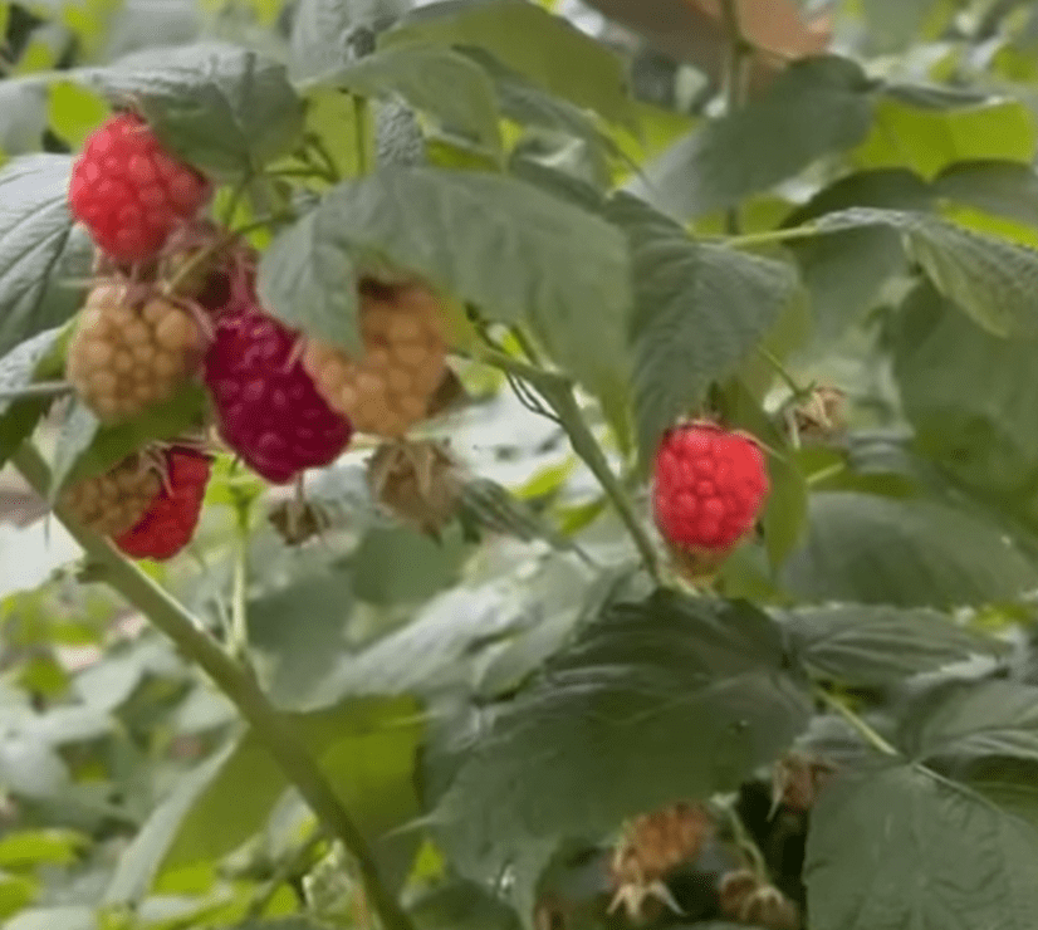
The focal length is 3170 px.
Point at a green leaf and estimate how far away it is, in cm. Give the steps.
Location: (625, 719)
Endpoints: (439, 830), (781, 641)
Apparent size = √((781 - 439)² + (830 - 641)²) = 391 px
Physical size ≈ 6.3 cm
Depth = focal length · physical size / apparent size = 3170 · 6.3 / 391 = 51.1 cm
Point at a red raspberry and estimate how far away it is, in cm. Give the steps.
Location: (268, 393)
Endpoints: (233, 290), (303, 469)
Apparent size = √((303 - 233)² + (469 - 290)²) = 192 px
Physical size ≈ 2.5 cm
Depth = focal length · physical size / apparent size = 3170 · 2.5 / 192 = 41.3 cm
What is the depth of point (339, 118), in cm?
44.6
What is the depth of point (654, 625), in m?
0.54
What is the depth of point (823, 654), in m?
0.57
